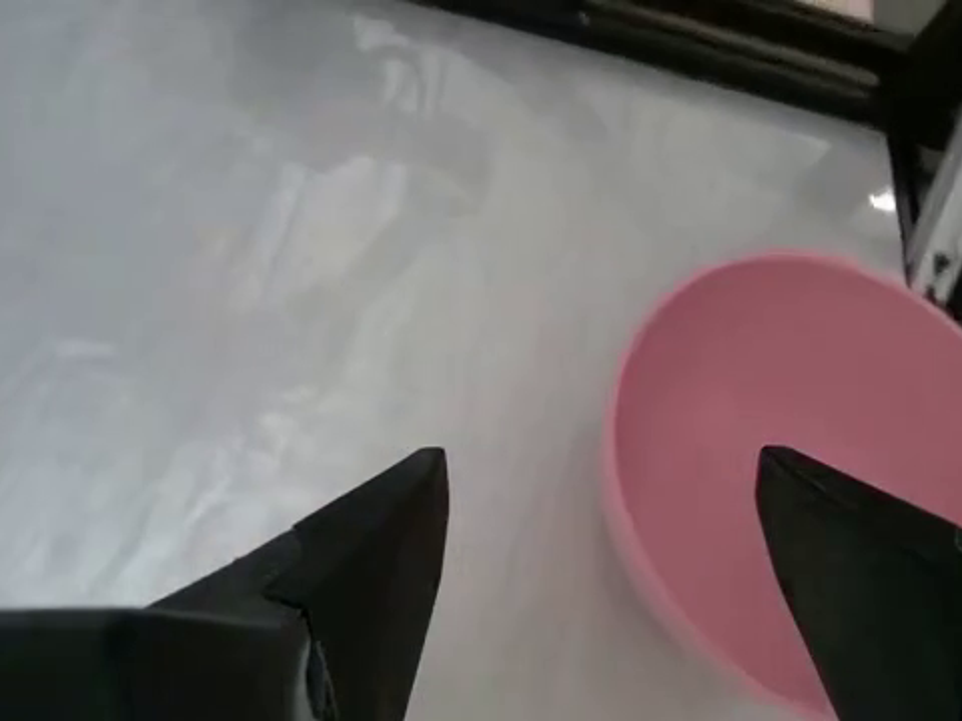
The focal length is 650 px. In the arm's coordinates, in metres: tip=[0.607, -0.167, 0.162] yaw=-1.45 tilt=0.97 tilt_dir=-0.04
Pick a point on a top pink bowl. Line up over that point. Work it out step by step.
Top pink bowl: at (792, 353)
Spot straight below the gripper: (475, 651)
Offset right in the image ≈ 0.117 m
Offset up in the image ≈ 0.111 m
Image right, in the arm's axes = (cos(yaw), sin(yaw)) = (cos(-1.45), sin(-1.45)) = (0.121, -0.993)
Image up, in the arm's axes = (-sin(yaw), cos(yaw)) = (0.993, 0.121)
Move = offset right × image right + offset up × image up = 0.117 × (0.121, -0.993) + 0.111 × (0.993, 0.121) = (0.124, -0.103) m
New position = tip + move = (0.607, -0.167) + (0.124, -0.103) = (0.731, -0.270) m
Length of the move = √(0.124² + (-0.103)²) = 0.161 m
Lined up before the move (within 0.02 m)? 0.161 ≥ 0.02, so no
